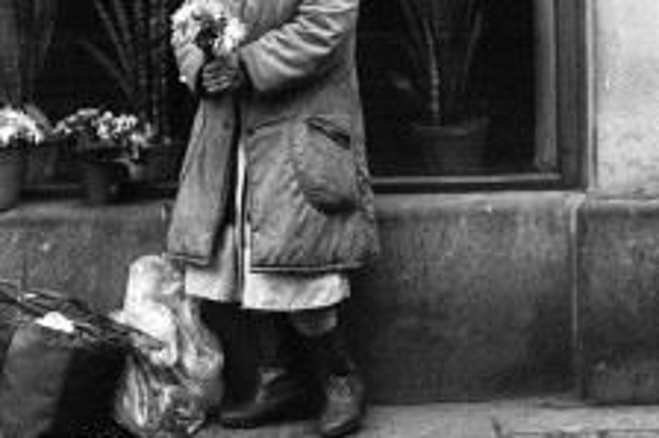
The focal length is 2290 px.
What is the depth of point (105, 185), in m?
7.746
